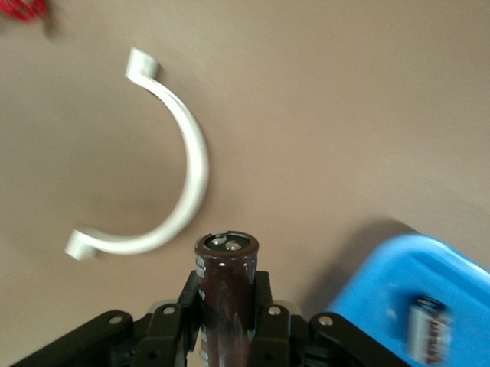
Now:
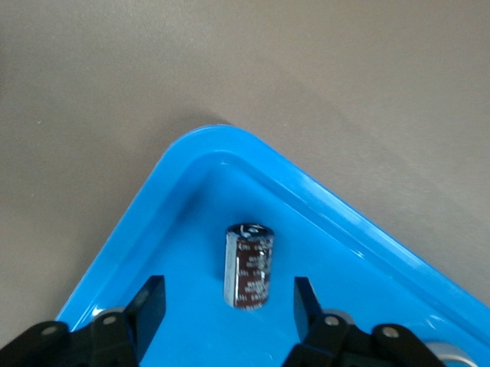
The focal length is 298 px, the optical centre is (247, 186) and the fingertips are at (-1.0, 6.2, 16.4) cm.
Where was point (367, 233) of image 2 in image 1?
out of view
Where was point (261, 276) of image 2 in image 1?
[441, 340]
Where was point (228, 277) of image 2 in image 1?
[413, 338]
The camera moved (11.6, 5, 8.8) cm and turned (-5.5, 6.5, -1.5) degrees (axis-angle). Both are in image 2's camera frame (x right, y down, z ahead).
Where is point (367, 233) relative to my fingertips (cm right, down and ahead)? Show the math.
Same point in image 1: out of view, so can't triangulate
Depth by eye ≈ 16.8 cm
Right of the camera = (x - centre x) · depth / focal length = (367 - 247) · 16.8 / 298 = 6.8 cm
Down from the camera = (y - centre y) · depth / focal length = (233 - 186) · 16.8 / 298 = 2.6 cm
From the fingertips = (right, down, depth) - fingertips = (6.8, 2.6, 16.8) - (-1.0, 6.2, 16.4) = (7.8, -3.6, 0.4) cm
Is that point where the fingertips would close? no
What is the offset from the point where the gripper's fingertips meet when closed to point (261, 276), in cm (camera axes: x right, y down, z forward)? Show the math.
Same point in image 1: (441, 340)
Lens distortion: small
With the camera's turn undone = (441, 340) rotated by (5.5, -6.5, 1.5) degrees = (386, 301)
Disparity in x = 386 - 261 = 125 px
Pixels from centre = 386 - 247 = 139 px
Depth = (focal length · move right - pixels from centre · move ahead) / disparity = (298 · 11.6 - 139 · 8.8) / 125 = (3456.8 - 1223.2) / 125 = 2233.6 / 125 = 17.9 cm
Right of the camera = (x - centre x) · depth / focal length = (261 - 247) · 17.9 / 298 = 0.8 cm
Down from the camera = (y - centre y) · depth / focal length = (276 - 186) · 17.9 / 298 = 5.4 cm
From the fingertips = (right, down, depth) - fingertips = (0.8, 5.4, 17.9) - (-1.0, 6.2, 16.4) = (1.8, -0.8, 1.5) cm
Is that point where the fingertips would close? no
